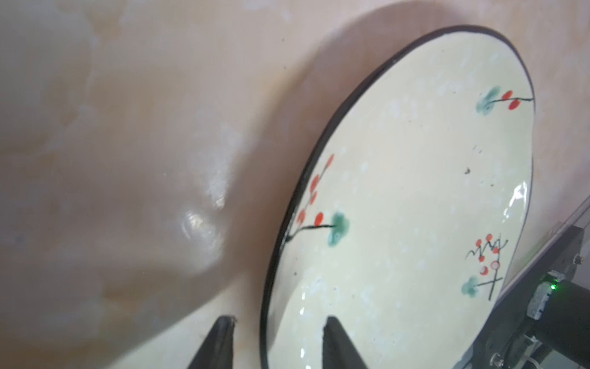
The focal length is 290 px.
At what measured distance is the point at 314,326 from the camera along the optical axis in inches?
5.22

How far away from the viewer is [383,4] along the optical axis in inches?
4.47

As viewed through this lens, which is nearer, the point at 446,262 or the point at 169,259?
the point at 169,259

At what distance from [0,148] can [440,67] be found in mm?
148

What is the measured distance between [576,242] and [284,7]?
1.371ft

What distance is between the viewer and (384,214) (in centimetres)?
14.2

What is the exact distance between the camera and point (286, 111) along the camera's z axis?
10.2 cm

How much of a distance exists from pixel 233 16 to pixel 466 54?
0.102m

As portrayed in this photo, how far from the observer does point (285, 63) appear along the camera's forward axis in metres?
0.097

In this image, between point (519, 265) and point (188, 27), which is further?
point (519, 265)

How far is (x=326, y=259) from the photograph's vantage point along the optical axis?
0.416ft

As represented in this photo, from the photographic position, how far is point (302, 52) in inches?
3.90

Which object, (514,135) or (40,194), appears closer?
(40,194)

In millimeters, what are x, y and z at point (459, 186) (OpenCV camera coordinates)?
(94, 0, 173)

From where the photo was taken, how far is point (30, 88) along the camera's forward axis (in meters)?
0.063

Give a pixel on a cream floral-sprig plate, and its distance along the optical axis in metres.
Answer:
(408,201), 0.150 metres

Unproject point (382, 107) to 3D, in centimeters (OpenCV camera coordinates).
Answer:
(3.4, -2.9, 11.5)

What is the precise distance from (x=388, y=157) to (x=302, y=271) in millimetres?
60
